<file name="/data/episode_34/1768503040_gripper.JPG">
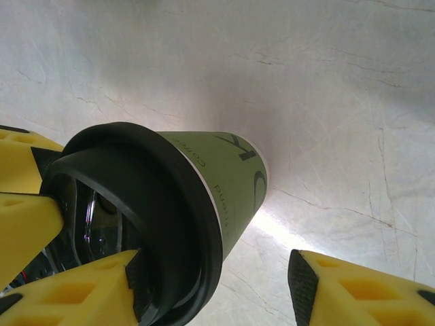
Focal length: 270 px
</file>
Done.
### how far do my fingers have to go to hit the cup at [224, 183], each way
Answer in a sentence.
The three-part move needed to put the fingertips on the cup at [224, 183] is 0.3 centimeters to the right, 1.3 centimeters up and 3.3 centimeters forward.

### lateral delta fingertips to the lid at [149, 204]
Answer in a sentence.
In the left-right direction, the lid at [149, 204] is displaced from the claw by 2.2 centimeters to the left.

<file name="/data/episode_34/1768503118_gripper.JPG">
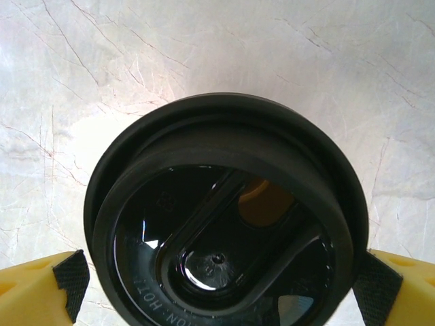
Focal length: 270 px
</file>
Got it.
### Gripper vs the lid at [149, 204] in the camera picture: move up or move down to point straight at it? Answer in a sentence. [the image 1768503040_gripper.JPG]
In the wrist camera frame, the gripper points at the lid at [149, 204] by going up.

